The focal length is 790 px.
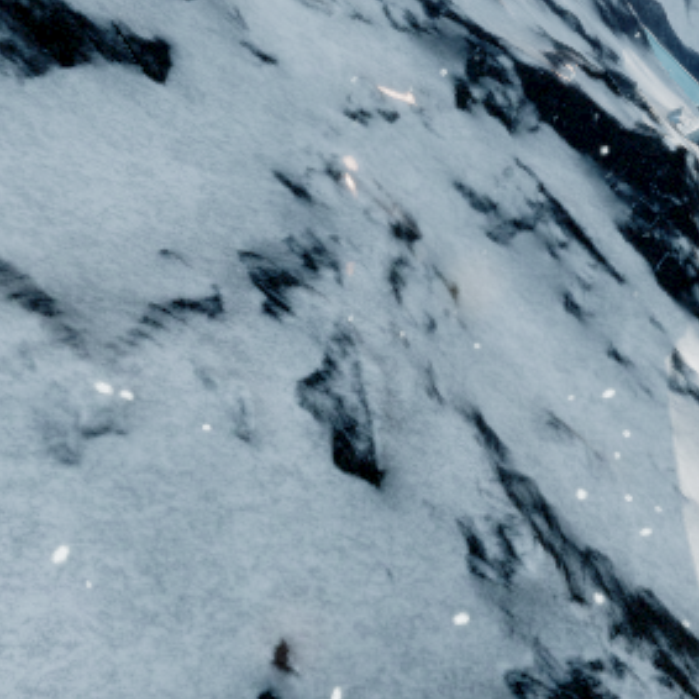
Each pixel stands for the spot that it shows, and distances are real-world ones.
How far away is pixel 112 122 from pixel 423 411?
3190 mm

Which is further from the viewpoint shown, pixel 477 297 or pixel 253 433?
pixel 477 297

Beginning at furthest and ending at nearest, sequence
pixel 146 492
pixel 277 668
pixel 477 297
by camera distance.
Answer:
pixel 477 297
pixel 146 492
pixel 277 668

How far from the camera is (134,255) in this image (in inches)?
213

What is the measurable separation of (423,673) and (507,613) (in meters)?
0.86

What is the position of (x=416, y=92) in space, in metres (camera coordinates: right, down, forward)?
(0.87, -3.13, 10.27)

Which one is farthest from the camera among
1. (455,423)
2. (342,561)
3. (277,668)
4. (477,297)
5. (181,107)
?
(477,297)

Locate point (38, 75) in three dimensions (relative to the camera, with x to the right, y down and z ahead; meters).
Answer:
(-2.20, -1.90, 6.05)

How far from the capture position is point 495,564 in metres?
5.10

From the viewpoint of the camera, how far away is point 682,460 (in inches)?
332

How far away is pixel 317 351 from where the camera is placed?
5.62m

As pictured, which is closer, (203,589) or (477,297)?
(203,589)

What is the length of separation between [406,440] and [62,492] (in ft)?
7.89

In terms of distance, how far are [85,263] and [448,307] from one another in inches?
140

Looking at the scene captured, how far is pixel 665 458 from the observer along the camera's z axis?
8256 millimetres

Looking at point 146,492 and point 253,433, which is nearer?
point 146,492

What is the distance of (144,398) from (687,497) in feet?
19.5

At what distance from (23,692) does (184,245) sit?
335 cm

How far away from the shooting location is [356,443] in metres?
5.17

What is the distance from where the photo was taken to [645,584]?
6298 millimetres

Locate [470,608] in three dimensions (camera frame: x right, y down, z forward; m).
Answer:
(0.76, 1.63, 4.72)

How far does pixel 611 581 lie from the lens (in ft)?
19.2

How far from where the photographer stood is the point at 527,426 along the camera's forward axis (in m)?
6.98
